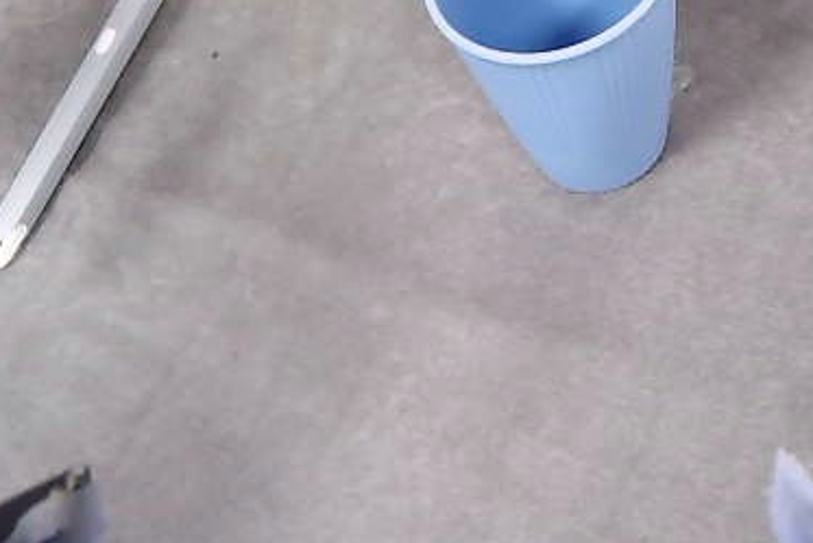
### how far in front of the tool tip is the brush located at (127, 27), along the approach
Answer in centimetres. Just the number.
40

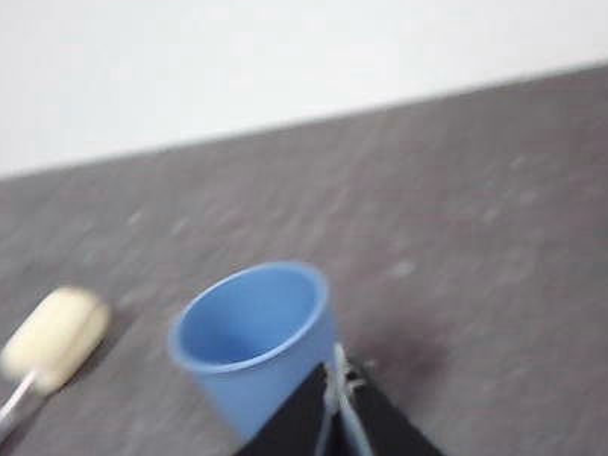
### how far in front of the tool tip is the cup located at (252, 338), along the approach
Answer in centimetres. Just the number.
23

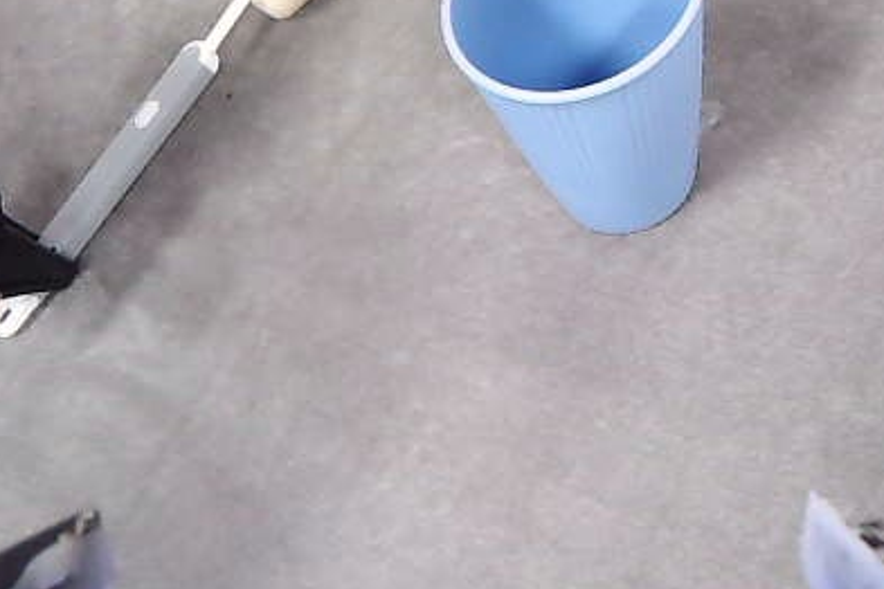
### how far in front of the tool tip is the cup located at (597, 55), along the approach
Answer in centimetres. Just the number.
29

